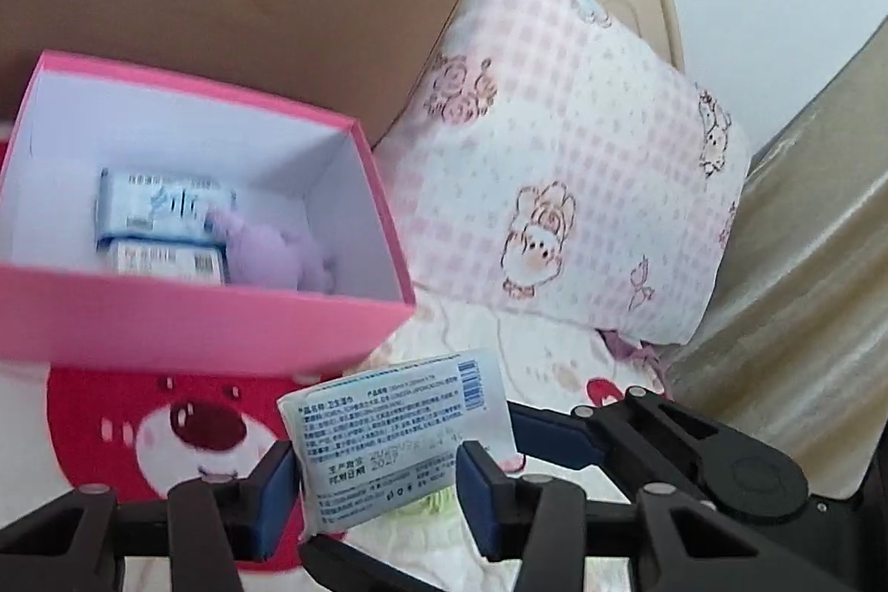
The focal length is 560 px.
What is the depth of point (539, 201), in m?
0.592
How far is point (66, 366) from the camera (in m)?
0.337
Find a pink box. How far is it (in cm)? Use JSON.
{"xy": [188, 318], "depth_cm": 32.6}
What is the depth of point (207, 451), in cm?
36.0
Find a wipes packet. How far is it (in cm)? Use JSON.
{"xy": [396, 435], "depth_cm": 15.4}
